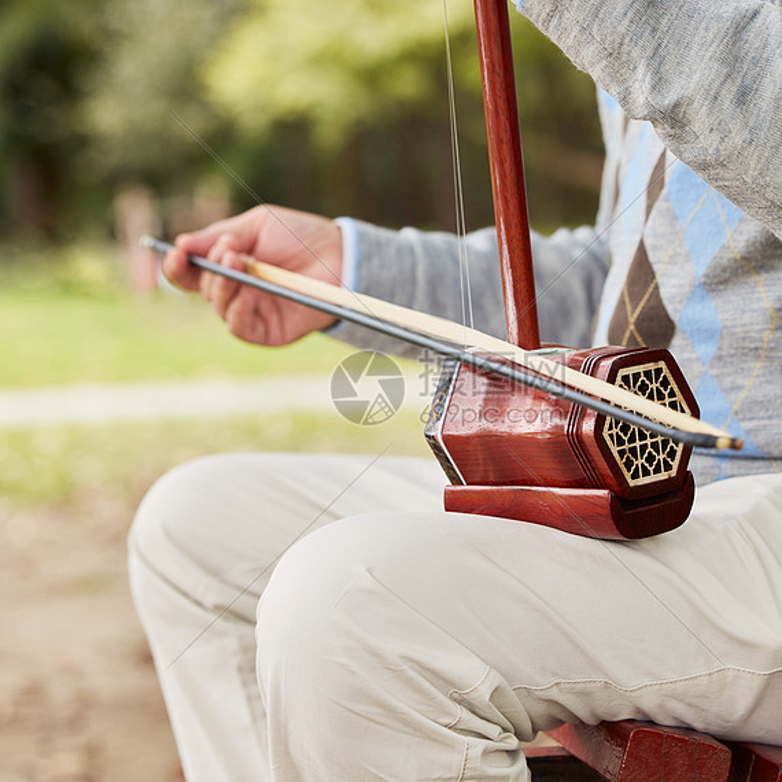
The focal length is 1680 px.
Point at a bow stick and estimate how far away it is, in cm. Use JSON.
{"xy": [457, 347], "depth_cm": 159.5}
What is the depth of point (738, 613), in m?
1.570
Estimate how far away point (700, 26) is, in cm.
146.6
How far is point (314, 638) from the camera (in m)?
1.460
